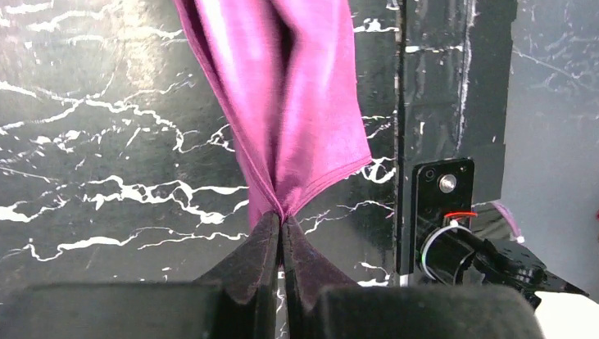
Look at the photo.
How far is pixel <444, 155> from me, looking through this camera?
Pixel <444, 155> has a depth from the camera of 0.377 m.
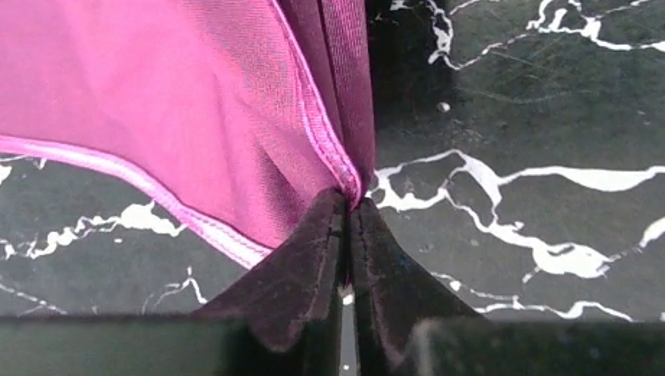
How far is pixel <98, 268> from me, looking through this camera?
Pixel <98, 268> has a depth from the camera of 0.285 m.
